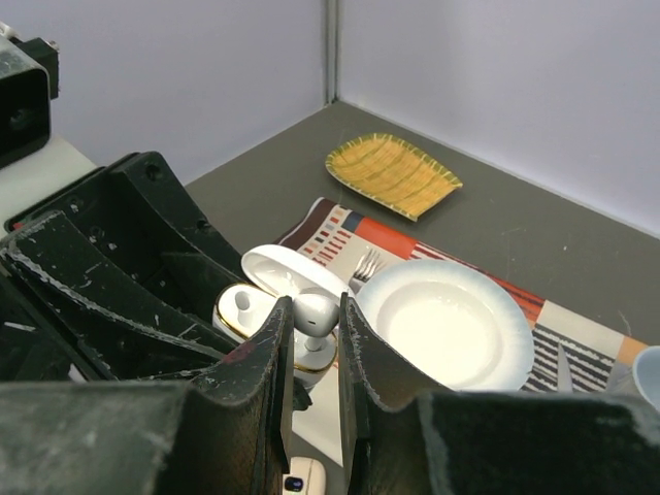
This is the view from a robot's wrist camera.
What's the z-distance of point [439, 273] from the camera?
about 52.8 centimetres
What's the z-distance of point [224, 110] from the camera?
about 75.1 centimetres
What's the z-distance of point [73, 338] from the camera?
about 16.0 centimetres
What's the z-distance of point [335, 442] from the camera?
about 41.5 centimetres
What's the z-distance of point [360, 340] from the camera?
about 10.1 centimetres
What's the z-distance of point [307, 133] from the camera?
about 82.4 centimetres
